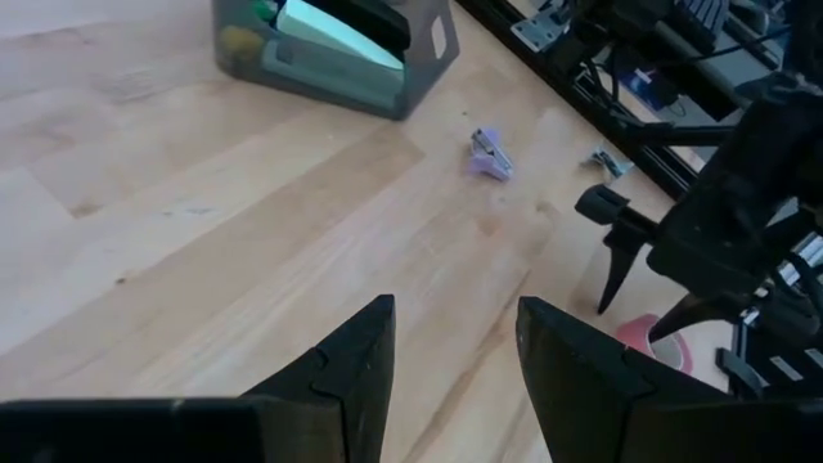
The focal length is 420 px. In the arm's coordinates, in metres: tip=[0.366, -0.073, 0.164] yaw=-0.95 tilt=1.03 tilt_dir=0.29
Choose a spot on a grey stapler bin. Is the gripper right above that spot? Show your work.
Grey stapler bin: pixel (264, 57)
Where the gripper would land: (292, 419)
Offset right in the picture ≈ -0.073 m
Offset up in the picture ≈ 0.259 m
Picture right, in the arm's axes = (cos(yaw), sin(yaw)) = (cos(-0.95), sin(-0.95)) = (0.582, -0.813)
Picture up, in the arm's axes = (-sin(yaw), cos(yaw)) = (0.813, 0.582)
Move = offset right × picture right + offset up × picture up = -0.073 × (0.582, -0.813) + 0.259 × (0.813, 0.582) = (0.168, 0.210) m
Target = tip + move = (0.366, -0.073) + (0.168, 0.210) = (0.534, 0.137) m
Length of the move = √(0.168² + 0.210²) = 0.269 m
Lined up (within 0.02 m)? 0.269 ≥ 0.02, so no
